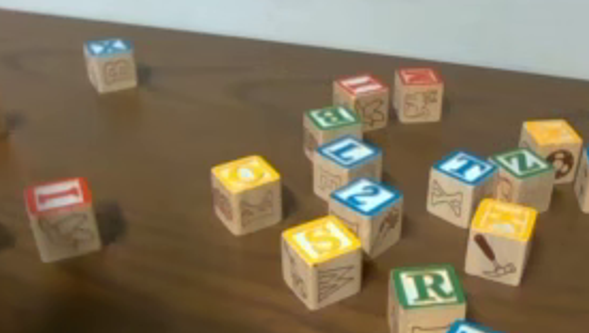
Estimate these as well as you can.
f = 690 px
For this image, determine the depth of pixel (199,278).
That's 362mm.
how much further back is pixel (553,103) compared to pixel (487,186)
151mm, approximately.
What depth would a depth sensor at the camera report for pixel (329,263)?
Approximately 325mm.
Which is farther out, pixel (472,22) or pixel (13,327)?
The more distant is pixel (472,22).
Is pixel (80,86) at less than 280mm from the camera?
No.
